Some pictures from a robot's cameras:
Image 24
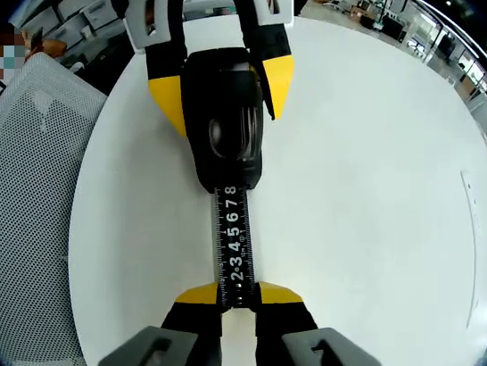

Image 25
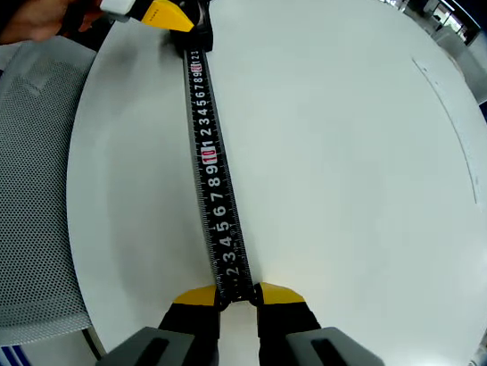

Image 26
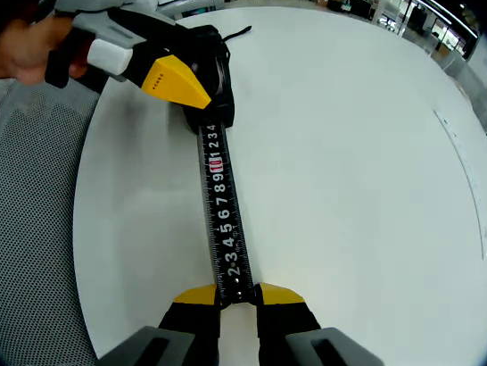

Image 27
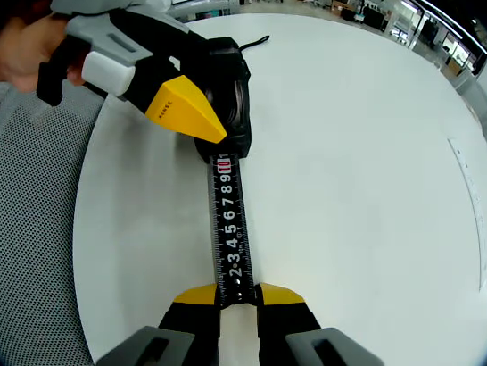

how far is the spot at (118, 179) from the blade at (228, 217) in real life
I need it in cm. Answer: 12.2 cm
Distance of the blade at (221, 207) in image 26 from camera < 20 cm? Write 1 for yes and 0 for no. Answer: 1
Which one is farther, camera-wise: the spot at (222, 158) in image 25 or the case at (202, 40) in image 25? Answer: the case at (202, 40) in image 25
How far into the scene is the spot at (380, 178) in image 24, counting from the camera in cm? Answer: 15.2 cm
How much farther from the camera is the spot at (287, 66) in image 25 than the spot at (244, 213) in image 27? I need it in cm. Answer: 4.2 cm
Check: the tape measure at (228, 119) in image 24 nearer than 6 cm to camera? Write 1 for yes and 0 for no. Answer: 0
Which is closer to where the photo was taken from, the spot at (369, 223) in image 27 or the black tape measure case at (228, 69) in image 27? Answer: the black tape measure case at (228, 69) in image 27
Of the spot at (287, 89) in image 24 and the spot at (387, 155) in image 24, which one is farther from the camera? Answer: the spot at (387, 155) in image 24
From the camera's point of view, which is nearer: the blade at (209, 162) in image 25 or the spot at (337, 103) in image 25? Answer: the blade at (209, 162) in image 25
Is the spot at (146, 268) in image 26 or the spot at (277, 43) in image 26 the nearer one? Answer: the spot at (146, 268) in image 26
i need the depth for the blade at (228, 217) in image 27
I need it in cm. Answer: 12.4 cm
